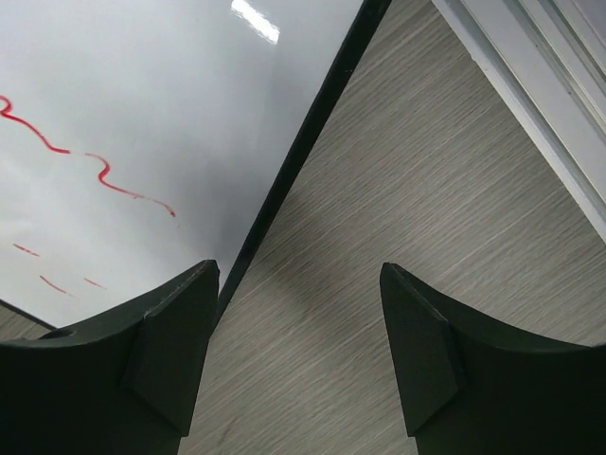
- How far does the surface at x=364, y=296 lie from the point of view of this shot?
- around 10.0 inches
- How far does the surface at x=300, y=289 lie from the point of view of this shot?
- around 10.1 inches
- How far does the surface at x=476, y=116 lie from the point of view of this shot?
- around 9.5 inches
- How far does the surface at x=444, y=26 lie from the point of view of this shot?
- around 9.3 inches
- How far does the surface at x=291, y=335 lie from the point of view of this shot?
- around 10.2 inches
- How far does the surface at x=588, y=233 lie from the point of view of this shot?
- around 9.6 inches
